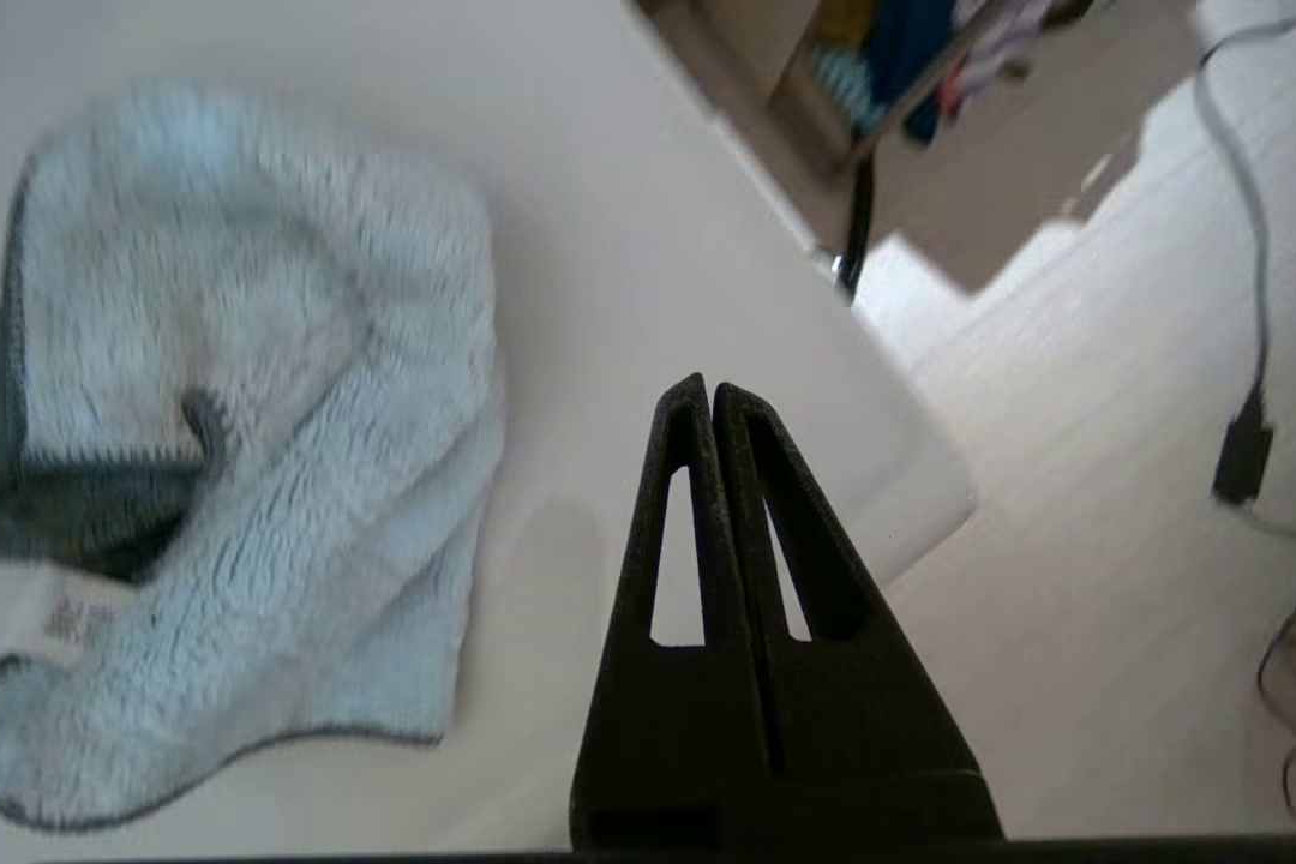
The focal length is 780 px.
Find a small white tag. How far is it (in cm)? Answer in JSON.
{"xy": [69, 604], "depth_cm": 18.9}
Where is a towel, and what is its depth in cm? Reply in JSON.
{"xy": [101, 406], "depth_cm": 19.1}
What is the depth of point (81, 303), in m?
0.187
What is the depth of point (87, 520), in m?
0.197
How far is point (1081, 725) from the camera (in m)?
1.091
